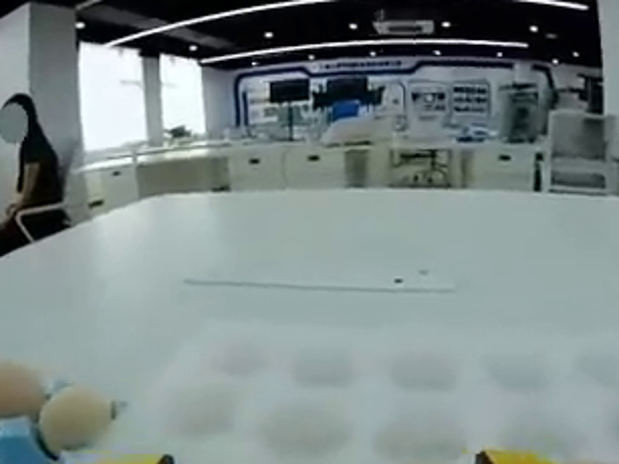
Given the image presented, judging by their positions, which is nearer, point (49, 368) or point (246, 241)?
point (49, 368)

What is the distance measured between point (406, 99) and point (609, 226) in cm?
581.1

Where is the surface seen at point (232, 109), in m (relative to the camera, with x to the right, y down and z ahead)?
(-1.179, -1.884, 6.309)

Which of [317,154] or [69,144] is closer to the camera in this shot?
[69,144]

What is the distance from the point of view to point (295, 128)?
6009 millimetres

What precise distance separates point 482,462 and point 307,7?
252.98 inches

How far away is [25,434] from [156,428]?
2.80 inches

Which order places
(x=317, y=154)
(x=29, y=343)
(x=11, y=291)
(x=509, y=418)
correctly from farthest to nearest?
(x=317, y=154) → (x=11, y=291) → (x=29, y=343) → (x=509, y=418)

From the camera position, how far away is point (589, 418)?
154 millimetres

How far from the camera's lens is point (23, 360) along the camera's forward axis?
303 mm

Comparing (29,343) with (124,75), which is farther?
(124,75)

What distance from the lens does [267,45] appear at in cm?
599.0

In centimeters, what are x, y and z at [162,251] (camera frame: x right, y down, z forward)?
(-21.6, 2.6, 60.1)

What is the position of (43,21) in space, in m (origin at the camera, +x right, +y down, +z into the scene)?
(-2.839, -2.297, 3.493)

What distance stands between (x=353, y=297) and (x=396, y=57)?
6163 mm

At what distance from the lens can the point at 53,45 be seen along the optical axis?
373.2 centimetres

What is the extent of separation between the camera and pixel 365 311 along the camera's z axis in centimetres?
37.0

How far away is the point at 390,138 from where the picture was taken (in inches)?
119.09

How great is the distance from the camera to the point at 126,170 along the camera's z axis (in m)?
3.104

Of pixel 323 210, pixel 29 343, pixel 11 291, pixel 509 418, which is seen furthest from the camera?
pixel 323 210

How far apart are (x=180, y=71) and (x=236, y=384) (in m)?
6.450

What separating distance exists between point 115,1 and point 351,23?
3292 millimetres

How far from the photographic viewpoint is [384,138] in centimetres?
303.7
